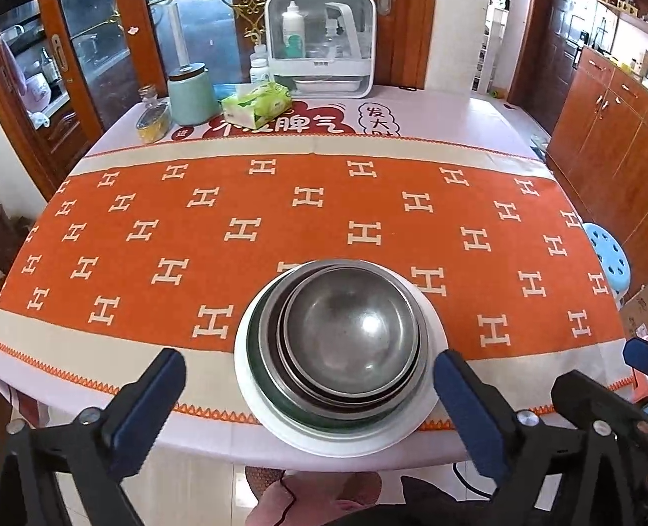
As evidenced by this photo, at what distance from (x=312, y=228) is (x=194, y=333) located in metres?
0.213

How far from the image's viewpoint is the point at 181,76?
0.526 m

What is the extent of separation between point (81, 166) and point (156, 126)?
234mm

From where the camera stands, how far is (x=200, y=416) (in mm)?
275

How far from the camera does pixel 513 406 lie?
278mm

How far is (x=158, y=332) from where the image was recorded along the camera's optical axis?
329 mm

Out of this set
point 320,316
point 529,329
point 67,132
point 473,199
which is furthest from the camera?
point 67,132

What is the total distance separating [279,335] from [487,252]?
335mm

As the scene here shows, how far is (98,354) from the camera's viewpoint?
11.97 inches

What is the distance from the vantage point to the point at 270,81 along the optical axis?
0.617m

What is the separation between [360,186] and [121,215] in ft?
1.364

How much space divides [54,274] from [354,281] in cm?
49.6

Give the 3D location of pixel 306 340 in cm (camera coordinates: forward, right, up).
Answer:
(23.4, -1.3, -6.1)

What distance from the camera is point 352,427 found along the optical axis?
0.814 feet

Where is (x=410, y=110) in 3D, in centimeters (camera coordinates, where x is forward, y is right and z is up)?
(66.9, 21.8, 37.4)

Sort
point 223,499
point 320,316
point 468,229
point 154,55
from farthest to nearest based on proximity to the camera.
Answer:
point 223,499
point 154,55
point 468,229
point 320,316

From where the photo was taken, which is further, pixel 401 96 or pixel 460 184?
pixel 401 96

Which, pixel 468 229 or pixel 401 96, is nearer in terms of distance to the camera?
pixel 468 229

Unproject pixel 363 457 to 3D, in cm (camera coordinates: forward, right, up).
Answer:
(25.8, 4.2, -19.2)

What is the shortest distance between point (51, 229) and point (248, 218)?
436 millimetres

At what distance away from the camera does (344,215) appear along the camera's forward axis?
1.457 ft

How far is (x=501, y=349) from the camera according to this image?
12.64 inches

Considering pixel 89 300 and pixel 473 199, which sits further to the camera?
pixel 473 199
